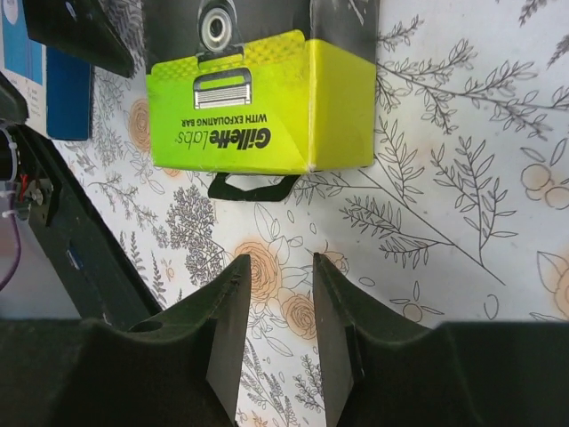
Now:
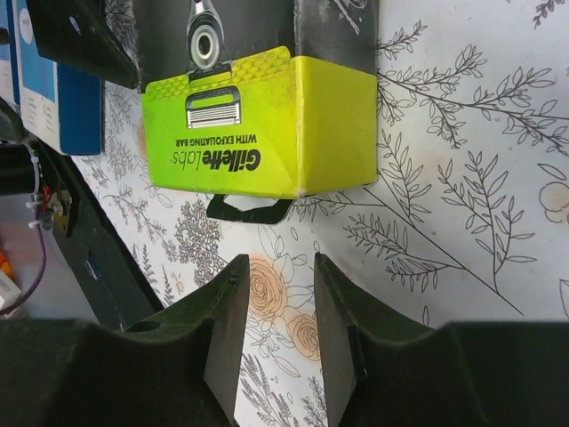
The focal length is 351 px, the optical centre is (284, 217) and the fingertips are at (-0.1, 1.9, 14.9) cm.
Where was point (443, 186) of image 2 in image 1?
[435, 169]
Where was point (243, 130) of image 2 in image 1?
[253, 110]
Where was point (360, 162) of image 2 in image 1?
[360, 145]
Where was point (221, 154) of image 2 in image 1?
[230, 133]
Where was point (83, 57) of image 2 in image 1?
[76, 42]
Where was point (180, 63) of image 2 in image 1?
[189, 45]
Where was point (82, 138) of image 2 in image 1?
[69, 123]
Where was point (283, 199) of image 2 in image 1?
[291, 175]
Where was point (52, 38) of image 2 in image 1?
[45, 22]
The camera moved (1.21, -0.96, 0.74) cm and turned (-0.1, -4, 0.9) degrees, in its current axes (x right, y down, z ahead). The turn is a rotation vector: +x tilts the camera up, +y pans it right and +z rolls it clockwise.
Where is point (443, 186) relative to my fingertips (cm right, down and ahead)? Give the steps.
Same point in image 1: (435, 169)
Lens distortion: small
With the camera's turn undone = (435, 169) rotated by (0.1, 4, -0.9) degrees = (464, 164)
Parallax in y = 164 - 186 = -22 px
Pixels from centre = 164 - 217 = -53 px
Depth = (focal length * move down - pixels from centre * move ahead) / parallax = (351 * (-0.96) - (-53) * 0.74) / (-22) = (-336.96 - (-39.22)) / (-22) = -297.74 / (-22) = 13.5 cm
Right of the camera = (x - centre x) * depth / focal length = (443 - 284) * 13.5 / 351 = 6.1 cm
Down from the camera = (y - centre y) * depth / focal length = (186 - 217) * 13.5 / 351 = -1.2 cm
From the fingertips = (right, down, depth) - fingertips = (6.1, -1.2, 13.5) - (-0.1, 1.9, 14.9) = (6.2, -3.1, -1.4) cm
Would the fingertips close on that exact spot? no
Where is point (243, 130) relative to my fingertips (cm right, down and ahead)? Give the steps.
Same point in image 1: (253, 110)
Lens distortion: small
With the camera's turn undone = (253, 110) rotated by (0.1, 4, -0.9) degrees = (276, 110)
Parallax in x = 276 - 243 = 33 px
Pixels from centre = 276 - 284 = -8 px
Depth = (focal length * move right - pixels from centre * move ahead) / parallax = (351 * 1.21 - (-8) * 0.74) / 33 = (424.71 - (-5.92)) / 33 = 430.63 / 33 = 13.0 cm
Right of the camera = (x - centre x) * depth / focal length = (243 - 284) * 13.0 / 351 = -1.5 cm
Down from the camera = (y - centre y) * depth / focal length = (130 - 217) * 13.0 / 351 = -3.2 cm
From the fingertips = (right, down, depth) - fingertips = (-1.5, -3.2, 13.0) - (-0.1, 1.9, 14.9) = (-1.4, -5.1, -1.9) cm
Would the fingertips close on that exact spot? no
